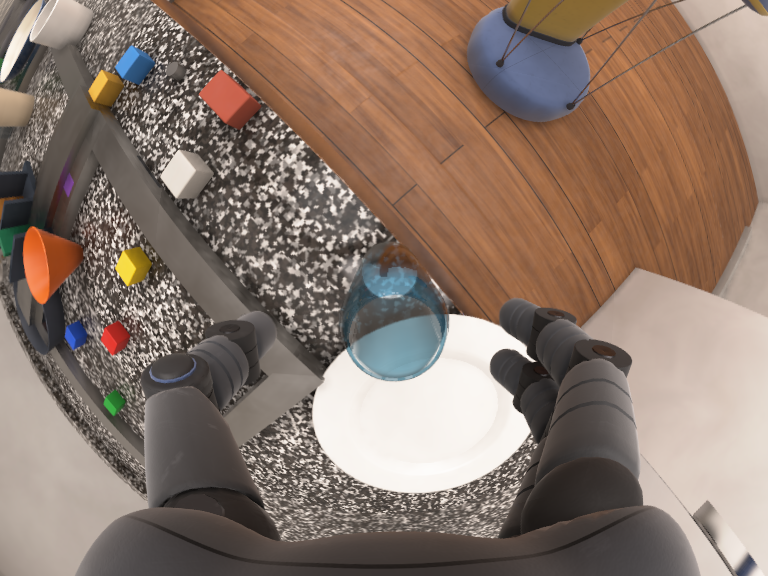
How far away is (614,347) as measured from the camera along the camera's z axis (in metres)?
0.082

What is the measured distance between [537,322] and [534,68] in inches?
47.20

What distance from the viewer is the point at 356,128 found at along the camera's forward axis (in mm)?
1051

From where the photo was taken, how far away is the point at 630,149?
3.366 ft

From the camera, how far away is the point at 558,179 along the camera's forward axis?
3.578 ft

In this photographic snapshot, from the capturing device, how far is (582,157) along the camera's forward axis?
3.468 feet

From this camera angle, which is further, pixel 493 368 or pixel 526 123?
pixel 526 123

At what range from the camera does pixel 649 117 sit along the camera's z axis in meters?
0.961

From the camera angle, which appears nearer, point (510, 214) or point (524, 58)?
point (524, 58)

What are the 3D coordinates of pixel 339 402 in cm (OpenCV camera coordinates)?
(-4.6, 11.8, 28.5)

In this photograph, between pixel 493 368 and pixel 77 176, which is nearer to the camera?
pixel 493 368

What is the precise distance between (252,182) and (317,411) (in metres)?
0.240

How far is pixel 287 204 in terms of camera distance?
24.9 cm

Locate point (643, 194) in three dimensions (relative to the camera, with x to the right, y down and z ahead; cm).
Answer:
(140.4, -50.6, 108.5)

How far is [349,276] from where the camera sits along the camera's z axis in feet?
0.875

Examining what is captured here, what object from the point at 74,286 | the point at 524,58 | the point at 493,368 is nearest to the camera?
the point at 493,368

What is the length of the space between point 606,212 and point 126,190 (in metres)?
1.668

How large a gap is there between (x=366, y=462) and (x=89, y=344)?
0.470 metres

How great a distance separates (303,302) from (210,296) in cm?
9.3

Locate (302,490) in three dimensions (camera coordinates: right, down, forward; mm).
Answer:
(-121, 299, 349)

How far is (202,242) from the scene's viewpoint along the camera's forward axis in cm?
25.2

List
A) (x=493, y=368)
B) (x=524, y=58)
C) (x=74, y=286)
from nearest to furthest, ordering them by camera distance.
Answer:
(x=493, y=368), (x=74, y=286), (x=524, y=58)

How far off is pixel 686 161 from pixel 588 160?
0.969 meters
